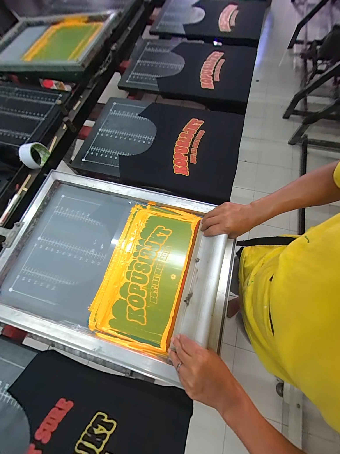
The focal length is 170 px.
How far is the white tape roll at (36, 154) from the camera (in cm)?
61.8
